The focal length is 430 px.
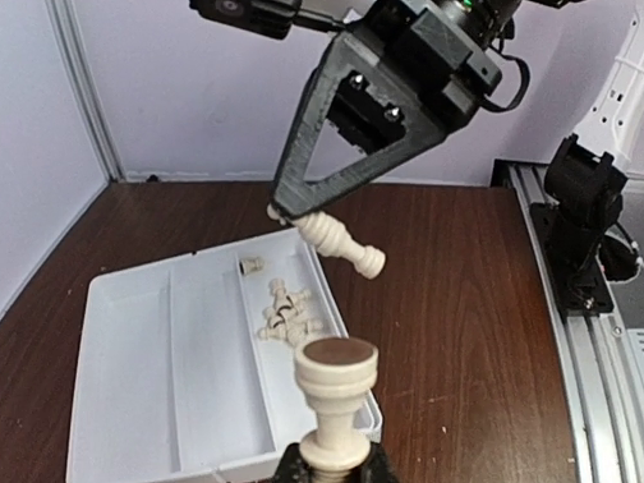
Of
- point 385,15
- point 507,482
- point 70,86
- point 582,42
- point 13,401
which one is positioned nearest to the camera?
point 385,15

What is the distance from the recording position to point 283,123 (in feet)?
2.231

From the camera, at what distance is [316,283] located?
1.530 ft

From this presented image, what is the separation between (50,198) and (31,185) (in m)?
0.050

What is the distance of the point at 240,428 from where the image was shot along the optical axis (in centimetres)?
35.9

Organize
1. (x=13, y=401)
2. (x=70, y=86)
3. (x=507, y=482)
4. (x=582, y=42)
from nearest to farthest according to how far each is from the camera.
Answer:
(x=507, y=482) < (x=13, y=401) < (x=582, y=42) < (x=70, y=86)

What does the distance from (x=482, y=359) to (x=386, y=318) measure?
11.0 centimetres

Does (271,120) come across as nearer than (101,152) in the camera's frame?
Yes

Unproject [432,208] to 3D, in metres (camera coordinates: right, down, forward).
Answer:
(0.153, -0.045, 0.582)

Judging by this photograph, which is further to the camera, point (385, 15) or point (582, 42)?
point (582, 42)

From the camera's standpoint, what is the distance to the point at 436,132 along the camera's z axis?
181mm

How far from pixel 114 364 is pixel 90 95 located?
512 mm

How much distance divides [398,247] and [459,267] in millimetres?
82

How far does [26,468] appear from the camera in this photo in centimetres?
32.5

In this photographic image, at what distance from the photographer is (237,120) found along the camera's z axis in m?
0.690

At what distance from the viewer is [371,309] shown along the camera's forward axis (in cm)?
45.7

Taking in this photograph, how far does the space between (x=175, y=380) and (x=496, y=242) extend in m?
0.407

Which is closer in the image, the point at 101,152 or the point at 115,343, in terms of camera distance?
the point at 115,343

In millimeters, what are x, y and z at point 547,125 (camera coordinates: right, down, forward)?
(353, -181, 596)

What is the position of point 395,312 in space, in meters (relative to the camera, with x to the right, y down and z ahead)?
(0.078, 0.076, 0.452)

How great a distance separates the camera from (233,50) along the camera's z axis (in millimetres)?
608

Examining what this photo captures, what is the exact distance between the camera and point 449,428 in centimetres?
34.2

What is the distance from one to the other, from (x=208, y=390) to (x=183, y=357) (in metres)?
0.054
